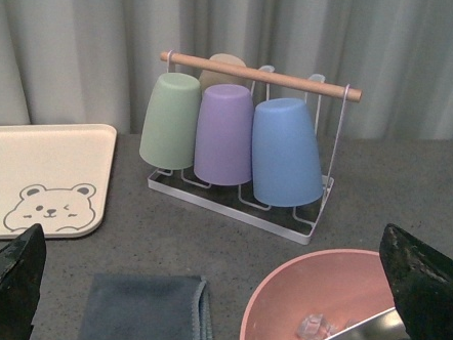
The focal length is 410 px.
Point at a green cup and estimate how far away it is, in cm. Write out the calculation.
Location: (174, 104)
Edges: (165, 168), (176, 73)
Size in the image = sqrt((176 - 165)**2 + (168 - 73)**2) = 96 px
True size ~ 11.9 cm
Depth = focal length * true size / size in the image = 410 * 11.9 / 96 = 50.8 cm
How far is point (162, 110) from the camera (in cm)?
49.1
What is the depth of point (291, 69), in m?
0.677
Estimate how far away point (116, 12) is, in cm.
62.3
